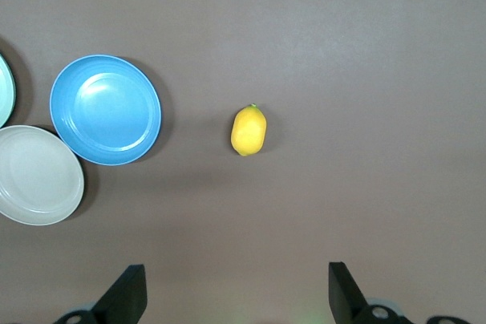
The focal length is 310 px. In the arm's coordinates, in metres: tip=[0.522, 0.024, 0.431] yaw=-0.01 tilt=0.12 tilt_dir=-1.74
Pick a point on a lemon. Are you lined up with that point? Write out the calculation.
Lemon: at (249, 131)
Where the gripper would land: (254, 139)
Error right in the image ≈ -0.006 m
Error up in the image ≈ 0.015 m
Image right, in the arm's axes = (cos(yaw), sin(yaw)) = (cos(-0.01), sin(-0.01)) = (1.000, -0.010)
Image up, in the arm's axes = (-sin(yaw), cos(yaw)) = (0.010, 1.000)
Move = error right × image right + error up × image up = -0.006 × (1.000, -0.010) + 0.015 × (0.010, 1.000) = (-0.006, 0.015) m
Goal = tip + move = (0.522, 0.024) + (-0.006, 0.015) = (0.516, 0.039) m
Distance to move = √((-0.006)² + 0.015²) = 0.016 m
Lined up (within 0.02 m)? 0.016 < 0.02, so yes
